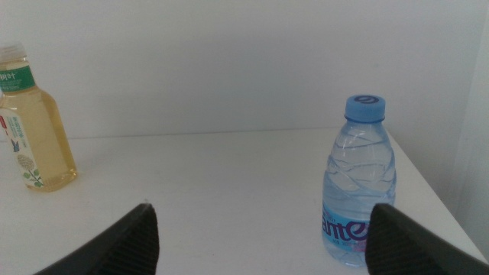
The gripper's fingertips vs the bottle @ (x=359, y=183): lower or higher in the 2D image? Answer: lower
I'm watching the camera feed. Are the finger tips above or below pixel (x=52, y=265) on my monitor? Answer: above
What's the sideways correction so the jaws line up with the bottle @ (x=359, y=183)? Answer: right: 8.9 centimeters
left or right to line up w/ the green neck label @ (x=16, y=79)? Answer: left
